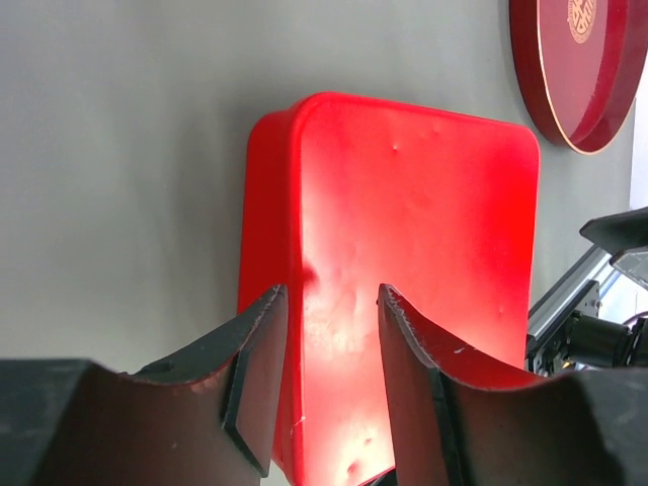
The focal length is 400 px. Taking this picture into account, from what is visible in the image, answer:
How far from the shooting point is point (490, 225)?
0.226 m

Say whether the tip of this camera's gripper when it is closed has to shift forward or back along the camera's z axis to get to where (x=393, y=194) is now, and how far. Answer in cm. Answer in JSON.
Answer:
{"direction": "forward", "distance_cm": 3.3}

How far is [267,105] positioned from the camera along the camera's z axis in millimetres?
205

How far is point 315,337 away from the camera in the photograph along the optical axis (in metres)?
0.165

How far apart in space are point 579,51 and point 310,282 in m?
0.440

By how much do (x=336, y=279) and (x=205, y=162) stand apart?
8.5 centimetres

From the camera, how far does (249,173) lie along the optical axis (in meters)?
0.198

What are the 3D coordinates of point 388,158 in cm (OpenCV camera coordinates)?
(2.7, -3.9, 17.9)

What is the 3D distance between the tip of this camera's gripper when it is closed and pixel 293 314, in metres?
0.021

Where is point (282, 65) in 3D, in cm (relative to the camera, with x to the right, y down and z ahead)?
(-2.4, -9.4, 20.7)

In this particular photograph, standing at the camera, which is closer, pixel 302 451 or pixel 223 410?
pixel 223 410

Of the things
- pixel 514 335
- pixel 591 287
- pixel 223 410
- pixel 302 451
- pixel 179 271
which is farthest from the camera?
pixel 591 287

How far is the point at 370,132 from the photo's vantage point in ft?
0.567

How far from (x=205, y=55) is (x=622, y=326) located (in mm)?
541

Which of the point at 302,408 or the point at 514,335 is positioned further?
the point at 514,335

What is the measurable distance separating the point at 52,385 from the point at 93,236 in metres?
0.151

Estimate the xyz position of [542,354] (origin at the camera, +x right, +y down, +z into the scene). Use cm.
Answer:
(25.5, 13.3, 47.0)

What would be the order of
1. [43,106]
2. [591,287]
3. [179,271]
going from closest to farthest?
[43,106] → [179,271] → [591,287]

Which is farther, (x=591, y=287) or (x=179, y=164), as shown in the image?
(x=591, y=287)

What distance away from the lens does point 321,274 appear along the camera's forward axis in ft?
0.539

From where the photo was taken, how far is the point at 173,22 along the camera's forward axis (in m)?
0.170

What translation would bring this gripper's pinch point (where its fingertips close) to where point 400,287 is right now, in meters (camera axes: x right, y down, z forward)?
(0.033, 0.002, 0.042)

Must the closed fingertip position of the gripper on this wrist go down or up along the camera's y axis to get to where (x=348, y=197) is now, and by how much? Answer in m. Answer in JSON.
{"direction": "up", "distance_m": 0.039}

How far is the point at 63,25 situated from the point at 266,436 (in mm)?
163

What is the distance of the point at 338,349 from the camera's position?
17.3 cm

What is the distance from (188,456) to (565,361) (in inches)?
22.63

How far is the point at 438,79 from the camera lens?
0.287 metres
